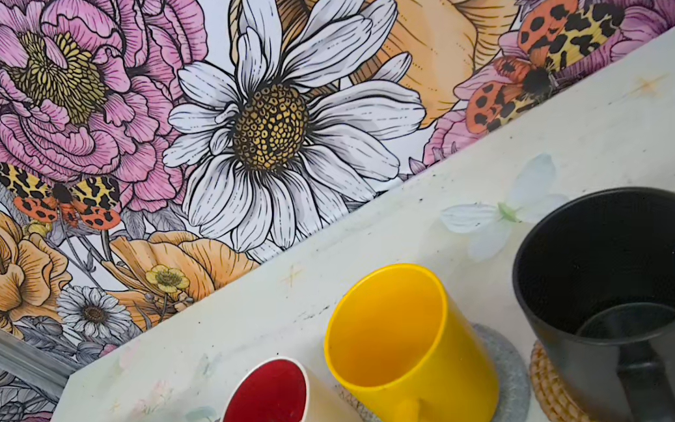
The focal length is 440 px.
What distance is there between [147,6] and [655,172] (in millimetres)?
450

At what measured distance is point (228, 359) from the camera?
0.495 meters

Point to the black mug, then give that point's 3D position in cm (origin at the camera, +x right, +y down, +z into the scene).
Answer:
(627,257), at (15.5, 2.6, 24.6)

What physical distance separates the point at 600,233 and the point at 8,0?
0.529 m

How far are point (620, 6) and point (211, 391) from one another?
0.542 meters

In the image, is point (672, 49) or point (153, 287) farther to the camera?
point (153, 287)

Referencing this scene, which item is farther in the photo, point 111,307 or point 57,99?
point 111,307

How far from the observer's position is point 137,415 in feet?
1.737

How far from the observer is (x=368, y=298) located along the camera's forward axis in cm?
28.9

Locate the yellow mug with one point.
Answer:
(411, 353)

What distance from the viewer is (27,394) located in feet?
2.369

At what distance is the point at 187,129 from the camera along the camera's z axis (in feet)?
1.673

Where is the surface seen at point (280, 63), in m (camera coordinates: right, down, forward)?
(-0.061, -0.134, 0.471)

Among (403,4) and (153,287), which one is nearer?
(403,4)

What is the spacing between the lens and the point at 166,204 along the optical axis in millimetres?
567

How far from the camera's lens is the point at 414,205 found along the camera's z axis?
0.482m

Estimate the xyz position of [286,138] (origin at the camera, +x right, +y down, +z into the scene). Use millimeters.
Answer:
(-60, -73, 518)

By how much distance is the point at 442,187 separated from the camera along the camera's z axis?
1.556 feet

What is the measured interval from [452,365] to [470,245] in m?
0.183
